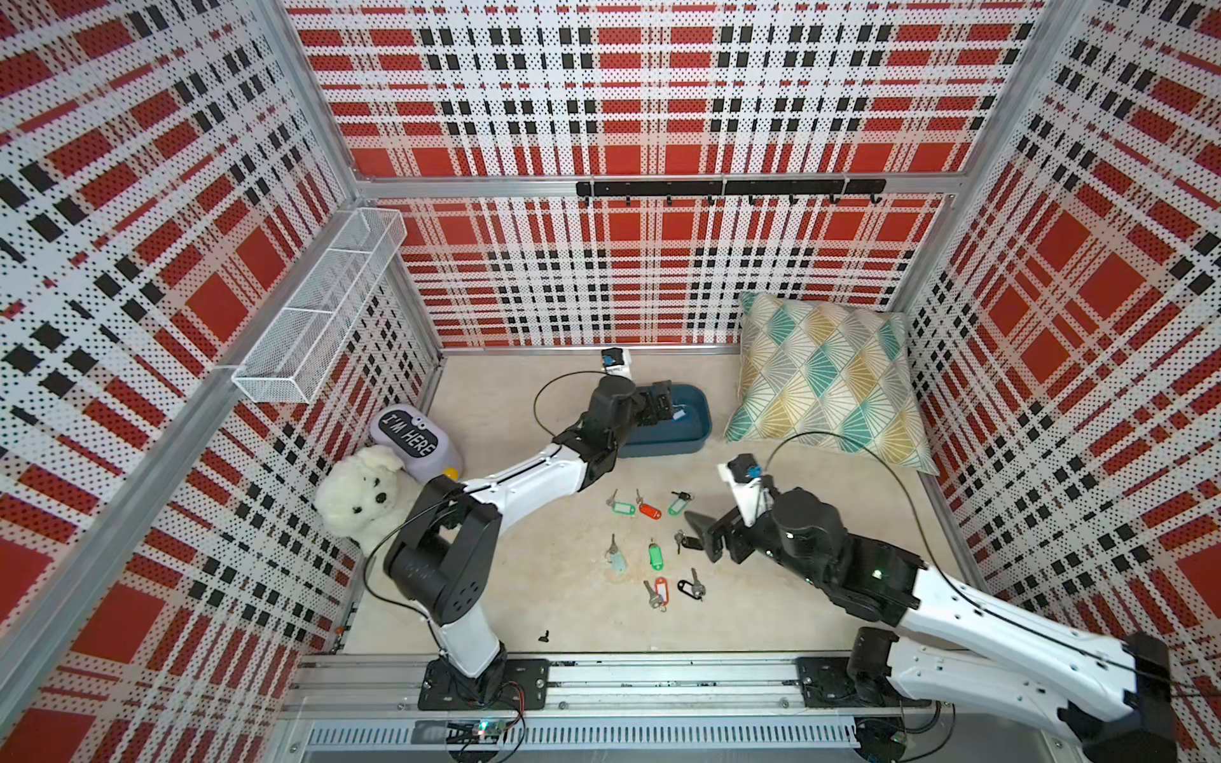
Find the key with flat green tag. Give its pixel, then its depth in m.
(625, 509), 0.949 m
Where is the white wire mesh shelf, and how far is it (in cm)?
(293, 358), 70.1 cm
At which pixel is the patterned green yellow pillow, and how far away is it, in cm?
(798, 378), 96.8 cm
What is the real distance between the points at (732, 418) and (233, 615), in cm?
88.1
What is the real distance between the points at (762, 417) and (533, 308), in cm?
63.9
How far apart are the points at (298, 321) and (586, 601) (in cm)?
66.7
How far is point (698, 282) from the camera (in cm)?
114.7
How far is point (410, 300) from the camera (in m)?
1.112
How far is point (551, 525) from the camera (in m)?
0.928
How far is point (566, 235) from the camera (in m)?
1.032
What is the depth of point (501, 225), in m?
1.006
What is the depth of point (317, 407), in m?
0.820
